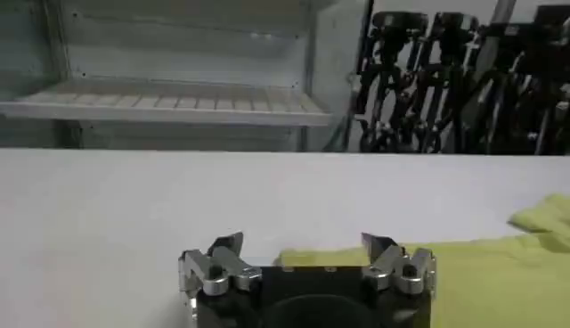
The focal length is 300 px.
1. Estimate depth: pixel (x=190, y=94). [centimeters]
It's 101.1 cm away.
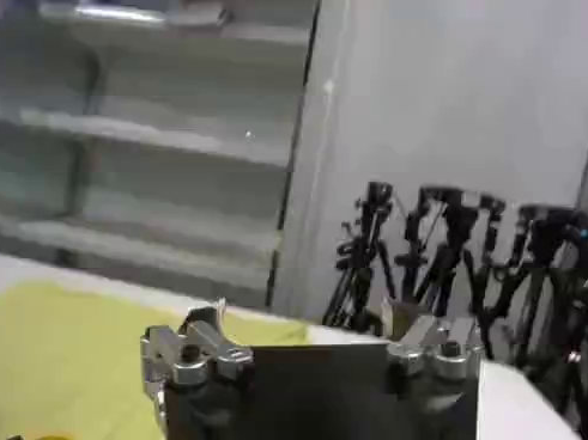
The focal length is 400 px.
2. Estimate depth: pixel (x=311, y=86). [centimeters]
It's 108.8 cm away.
